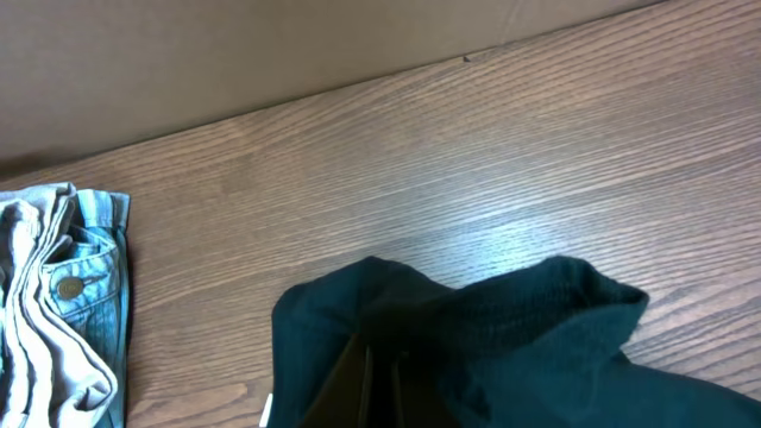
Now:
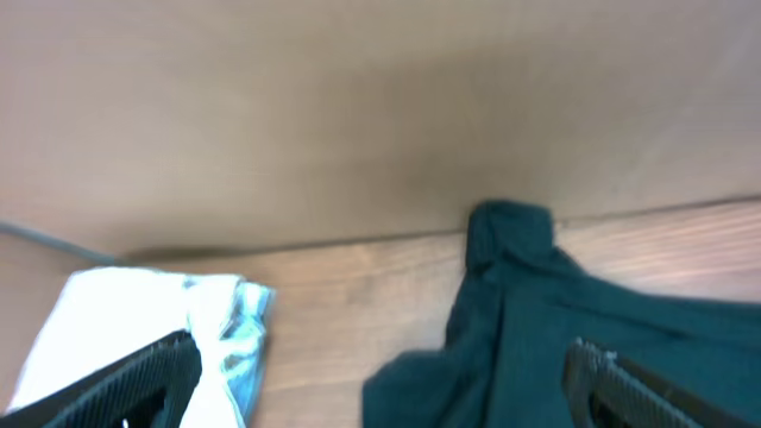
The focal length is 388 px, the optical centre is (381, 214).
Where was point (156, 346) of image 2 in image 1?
on the gripper
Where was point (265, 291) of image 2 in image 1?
[114, 197]
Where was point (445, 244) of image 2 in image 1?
[333, 102]
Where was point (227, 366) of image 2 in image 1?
[67, 293]
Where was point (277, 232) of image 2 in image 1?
[105, 115]
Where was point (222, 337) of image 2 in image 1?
[50, 260]
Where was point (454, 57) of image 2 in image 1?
out of view
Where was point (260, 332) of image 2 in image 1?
[113, 246]
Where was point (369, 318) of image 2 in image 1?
[252, 204]
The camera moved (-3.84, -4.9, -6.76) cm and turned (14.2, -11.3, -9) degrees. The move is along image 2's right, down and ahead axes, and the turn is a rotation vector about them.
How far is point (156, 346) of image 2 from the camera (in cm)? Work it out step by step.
Same point in image 1: it moves with the camera, so can't triangulate
Estimated depth ≈ 8.0 cm
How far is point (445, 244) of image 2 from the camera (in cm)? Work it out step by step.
Same point in image 1: (333, 102)
Lens distortion: small
Without the rotation = (333, 102) rotated by (-14.2, 11.3, 9) degrees = (420, 201)
Disparity in y = 201 - 244 = -43 px
Pixels from centre = 201 - 214 = -13 px
Depth = (focal length * move down - pixels from centre * move ahead) / disparity = (388 * (-4.9) - (-13) * (-6.76)) / (-43) = (-1901.2 - 87.88) / (-43) = -1989.08 / (-43) = 46.3 cm
